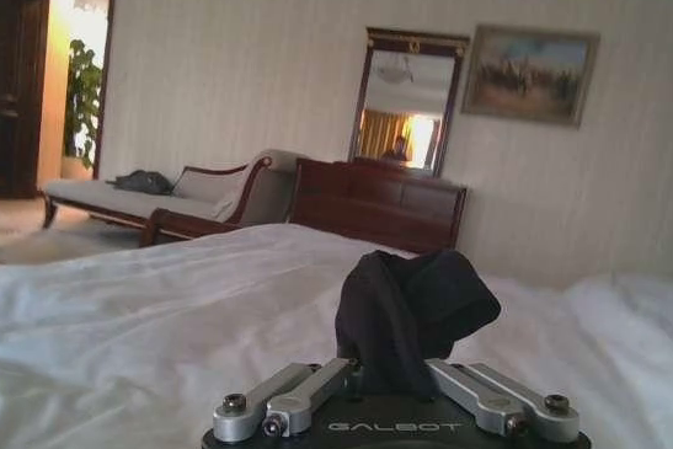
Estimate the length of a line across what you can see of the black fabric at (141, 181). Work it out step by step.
True span ≈ 43.8 cm
Edges: (116, 178), (171, 185)
Apparent span = √((171 - 116)² + (185 - 178)²) = 55 px
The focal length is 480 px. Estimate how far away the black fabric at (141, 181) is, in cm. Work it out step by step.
Depth = focal length · true span / apparent span = 480 · 43.8 / 55 = 382.3 cm
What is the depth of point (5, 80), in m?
4.294
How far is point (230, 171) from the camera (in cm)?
390.8
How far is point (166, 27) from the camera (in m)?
4.058
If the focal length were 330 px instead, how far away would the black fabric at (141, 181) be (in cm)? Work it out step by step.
Depth = focal length · true span / apparent span = 330 · 43.8 / 55 = 262.8 cm
